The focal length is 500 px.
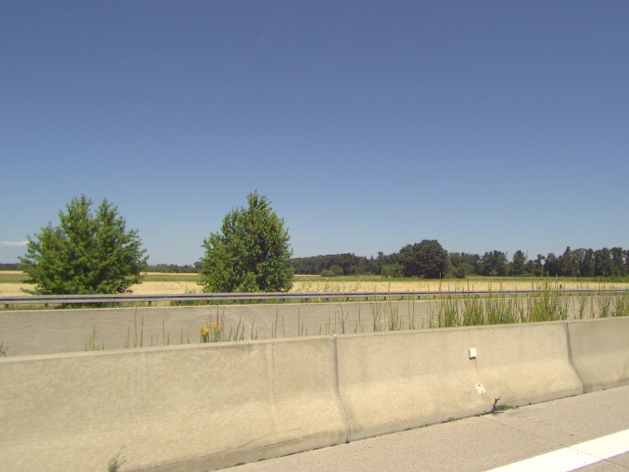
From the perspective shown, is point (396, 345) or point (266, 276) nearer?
point (396, 345)

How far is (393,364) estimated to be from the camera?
4.70 meters

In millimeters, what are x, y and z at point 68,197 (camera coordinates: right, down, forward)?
(-11741, -1760, 24139)

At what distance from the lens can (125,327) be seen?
5561mm

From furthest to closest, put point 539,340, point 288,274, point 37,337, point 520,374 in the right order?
point 288,274 > point 539,340 > point 520,374 > point 37,337

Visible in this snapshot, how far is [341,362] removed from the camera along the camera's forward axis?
14.4ft

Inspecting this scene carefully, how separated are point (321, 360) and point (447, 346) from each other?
1.55 meters

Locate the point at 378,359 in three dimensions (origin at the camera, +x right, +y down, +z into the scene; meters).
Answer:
(0.60, 1.11, 4.61)

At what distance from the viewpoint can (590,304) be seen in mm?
10508

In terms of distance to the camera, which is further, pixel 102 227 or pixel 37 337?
pixel 102 227

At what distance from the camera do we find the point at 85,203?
25091mm

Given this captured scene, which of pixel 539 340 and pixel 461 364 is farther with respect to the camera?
pixel 539 340

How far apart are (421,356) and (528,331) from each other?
1.72 m

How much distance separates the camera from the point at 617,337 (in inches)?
266

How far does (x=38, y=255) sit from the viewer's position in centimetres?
2396

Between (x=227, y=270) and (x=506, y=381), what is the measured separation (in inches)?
944

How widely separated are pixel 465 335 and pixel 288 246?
25245 millimetres

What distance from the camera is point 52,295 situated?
792 inches

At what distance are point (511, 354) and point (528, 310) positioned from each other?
10.9 feet

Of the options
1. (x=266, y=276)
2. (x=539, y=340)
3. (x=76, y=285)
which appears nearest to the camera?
(x=539, y=340)

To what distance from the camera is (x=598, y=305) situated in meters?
8.75

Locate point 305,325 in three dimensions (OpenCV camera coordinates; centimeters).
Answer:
(-12, 118, 676)

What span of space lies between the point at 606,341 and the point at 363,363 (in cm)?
412
